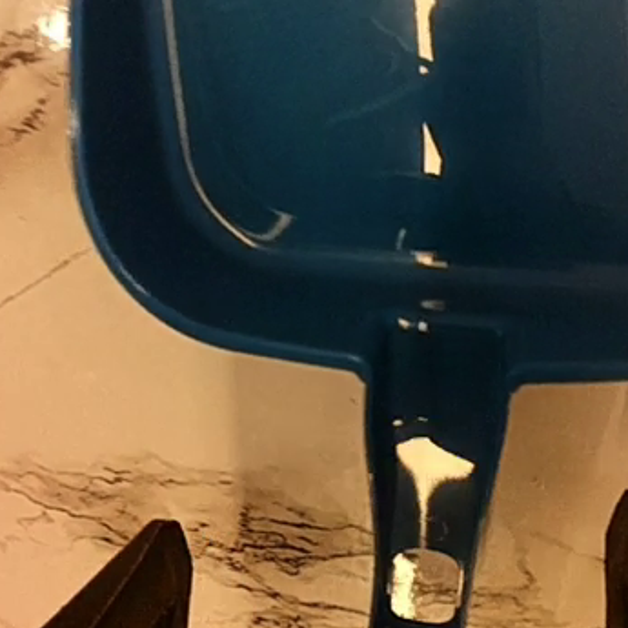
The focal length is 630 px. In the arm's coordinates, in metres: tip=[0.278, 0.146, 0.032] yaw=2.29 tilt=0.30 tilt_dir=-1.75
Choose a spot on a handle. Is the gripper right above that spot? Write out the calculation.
Handle: at (439, 390)
Where the gripper would land: (398, 477)
Error right in the image ≈ 0.008 m
Error up in the image ≈ 0.021 m
Image right, in the arm's axes = (cos(yaw), sin(yaw)) = (cos(2.29), sin(2.29)) = (-0.659, 0.752)
Image up, in the arm's axes = (-sin(yaw), cos(yaw)) = (-0.752, -0.659)
Move = error right · image right + error up · image up = 0.008 · (-0.659, 0.752) + 0.021 · (-0.752, -0.659) = (-0.021, -0.008) m
Goal = tip + move = (0.278, 0.146) + (-0.021, -0.008) = (0.257, 0.138) m
Length of the move = √((-0.021)² + (-0.008)²) = 0.022 m
Lined up (within 0.02 m)? 0.022 ≥ 0.02, so no
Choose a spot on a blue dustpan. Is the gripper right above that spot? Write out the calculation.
Blue dustpan: at (463, 95)
Where the gripper would land: (398, 477)
Error right in the image ≈ 0.010 m
Error up in the image ≈ 0.071 m
Image right, in the arm's axes = (cos(yaw), sin(yaw)) = (cos(2.29), sin(2.29)) = (-0.659, 0.752)
Image up, in the arm's axes = (-sin(yaw), cos(yaw)) = (-0.752, -0.659)
Move = error right · image right + error up · image up = 0.010 · (-0.659, 0.752) + 0.071 · (-0.752, -0.659) = (-0.060, -0.039) m
Goal = tip + move = (0.278, 0.146) + (-0.060, -0.039) = (0.218, 0.107) m
Length of the move = √((-0.060)² + (-0.039)²) = 0.072 m
Lined up (within 0.02 m)? 0.072 ≥ 0.02, so no
